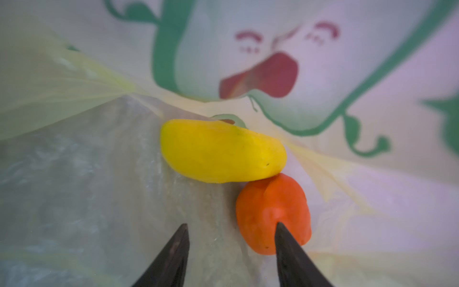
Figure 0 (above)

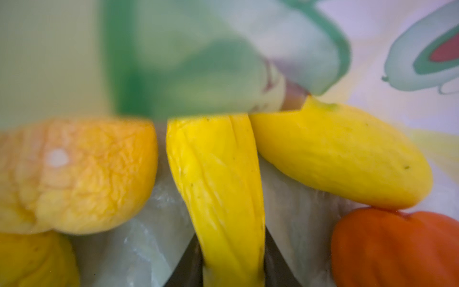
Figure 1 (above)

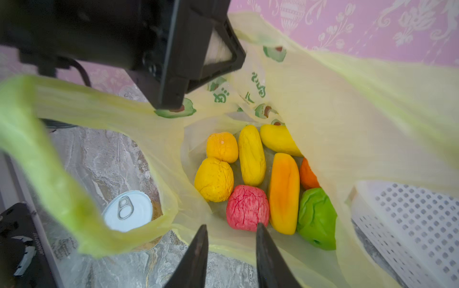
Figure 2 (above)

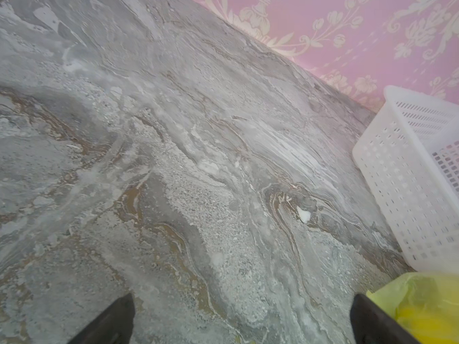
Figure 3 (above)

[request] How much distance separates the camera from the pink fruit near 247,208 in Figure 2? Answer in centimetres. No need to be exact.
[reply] 23 cm from the camera.
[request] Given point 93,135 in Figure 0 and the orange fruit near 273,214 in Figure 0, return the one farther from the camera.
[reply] The orange fruit near 273,214 in Figure 0 sits farther back.
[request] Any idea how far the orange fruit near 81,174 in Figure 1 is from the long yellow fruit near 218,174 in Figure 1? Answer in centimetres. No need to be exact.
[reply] They're about 5 cm apart.
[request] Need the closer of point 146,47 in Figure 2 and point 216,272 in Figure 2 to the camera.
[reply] The closer one is point 146,47 in Figure 2.
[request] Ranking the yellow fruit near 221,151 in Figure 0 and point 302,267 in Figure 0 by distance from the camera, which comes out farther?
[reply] The more distant is the yellow fruit near 221,151 in Figure 0.
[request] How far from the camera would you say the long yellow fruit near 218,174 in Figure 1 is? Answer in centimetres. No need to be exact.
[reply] Roughly 7 cm.
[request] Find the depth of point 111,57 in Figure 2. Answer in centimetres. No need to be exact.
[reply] Roughly 8 cm.
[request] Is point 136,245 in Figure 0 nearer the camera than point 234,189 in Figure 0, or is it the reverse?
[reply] Looks like point 136,245 in Figure 0.
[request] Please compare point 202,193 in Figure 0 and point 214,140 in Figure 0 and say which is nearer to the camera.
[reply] It looks like point 214,140 in Figure 0 is nearer.
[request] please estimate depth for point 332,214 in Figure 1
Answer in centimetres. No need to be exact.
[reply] It's roughly 13 cm from the lens.
